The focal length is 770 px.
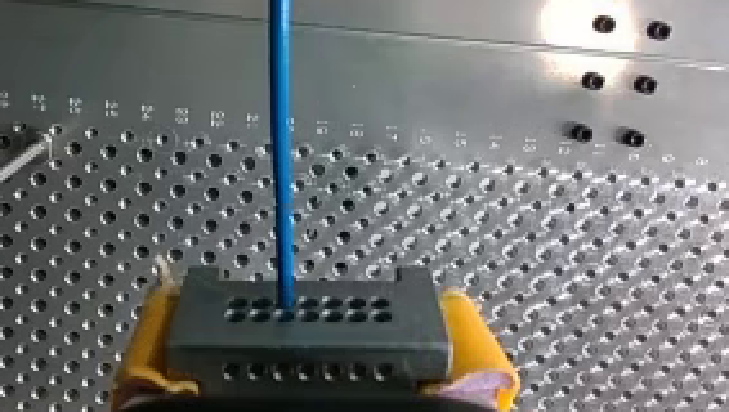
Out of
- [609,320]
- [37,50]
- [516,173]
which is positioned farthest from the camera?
[609,320]

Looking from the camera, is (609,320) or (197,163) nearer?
(197,163)

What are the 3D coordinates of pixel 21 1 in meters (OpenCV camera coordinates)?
(-0.184, -0.110, 0.405)

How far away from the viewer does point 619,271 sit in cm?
48.5

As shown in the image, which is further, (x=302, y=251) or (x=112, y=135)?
(x=302, y=251)

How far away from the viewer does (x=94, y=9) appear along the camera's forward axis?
409mm

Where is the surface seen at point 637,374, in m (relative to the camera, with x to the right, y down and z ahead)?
(0.171, 0.106, 0.508)

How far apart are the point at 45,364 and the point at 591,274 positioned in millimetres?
343

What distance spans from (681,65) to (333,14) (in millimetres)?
195

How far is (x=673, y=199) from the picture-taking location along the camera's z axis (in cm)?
47.3

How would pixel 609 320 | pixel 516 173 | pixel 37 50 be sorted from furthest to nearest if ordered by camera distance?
pixel 609 320, pixel 516 173, pixel 37 50

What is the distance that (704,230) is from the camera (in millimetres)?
481

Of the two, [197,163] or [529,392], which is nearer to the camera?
[197,163]

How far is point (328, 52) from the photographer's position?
16.84 inches

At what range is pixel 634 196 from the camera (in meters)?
0.47

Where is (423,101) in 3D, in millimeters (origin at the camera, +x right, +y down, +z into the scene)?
(33, -59, 441)

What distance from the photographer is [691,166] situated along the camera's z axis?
46.8 cm

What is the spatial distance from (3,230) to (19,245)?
1.3 cm

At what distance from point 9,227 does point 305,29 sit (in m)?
0.21

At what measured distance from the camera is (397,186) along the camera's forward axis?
0.46 m

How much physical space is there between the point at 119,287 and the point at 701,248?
35.0 centimetres

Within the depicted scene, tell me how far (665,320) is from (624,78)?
0.511ft

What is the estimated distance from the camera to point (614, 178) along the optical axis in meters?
0.47
